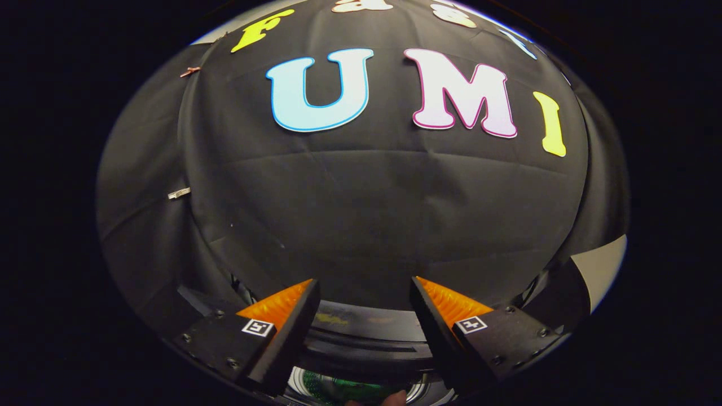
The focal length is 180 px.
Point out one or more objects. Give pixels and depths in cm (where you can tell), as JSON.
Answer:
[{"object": "pale panel", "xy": [604, 270]}, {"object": "black cloth wall", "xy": [361, 214], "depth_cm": 44.8}]

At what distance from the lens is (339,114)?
354mm

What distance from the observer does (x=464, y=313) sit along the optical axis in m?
0.08

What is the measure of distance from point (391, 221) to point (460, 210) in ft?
0.58

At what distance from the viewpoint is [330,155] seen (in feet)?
1.30

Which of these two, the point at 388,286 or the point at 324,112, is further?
the point at 388,286

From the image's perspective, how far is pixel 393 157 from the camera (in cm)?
38.6

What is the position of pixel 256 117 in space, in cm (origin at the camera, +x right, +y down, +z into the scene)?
(-28.7, -28.1, 36.1)

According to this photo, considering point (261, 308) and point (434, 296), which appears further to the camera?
point (434, 296)

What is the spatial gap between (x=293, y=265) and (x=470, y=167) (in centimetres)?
59.6

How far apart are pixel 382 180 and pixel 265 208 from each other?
1.087 ft

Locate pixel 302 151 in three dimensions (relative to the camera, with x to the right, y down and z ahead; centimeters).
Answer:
(-15.2, -15.9, 39.5)

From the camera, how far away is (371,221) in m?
0.45

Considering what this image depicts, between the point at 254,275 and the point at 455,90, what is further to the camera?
the point at 254,275

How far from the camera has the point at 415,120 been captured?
1.136 feet

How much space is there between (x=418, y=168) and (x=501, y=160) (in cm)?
22.9

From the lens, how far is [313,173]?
0.42 meters

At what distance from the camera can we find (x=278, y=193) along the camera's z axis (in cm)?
44.4
